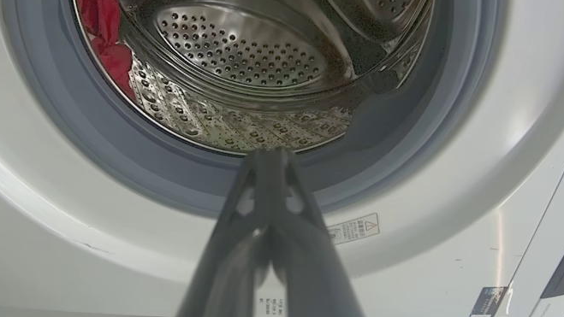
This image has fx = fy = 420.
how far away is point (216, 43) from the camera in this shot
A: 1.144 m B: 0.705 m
B
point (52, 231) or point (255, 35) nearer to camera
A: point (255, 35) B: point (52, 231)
B
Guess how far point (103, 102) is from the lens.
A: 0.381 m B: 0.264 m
A
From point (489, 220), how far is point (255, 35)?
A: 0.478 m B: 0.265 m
A
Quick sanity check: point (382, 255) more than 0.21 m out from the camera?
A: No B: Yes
B
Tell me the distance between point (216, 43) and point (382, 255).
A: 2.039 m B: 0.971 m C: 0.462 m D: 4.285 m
C
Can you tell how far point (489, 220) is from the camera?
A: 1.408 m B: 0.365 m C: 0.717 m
B
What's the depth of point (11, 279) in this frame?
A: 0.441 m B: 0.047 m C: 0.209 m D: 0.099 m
A
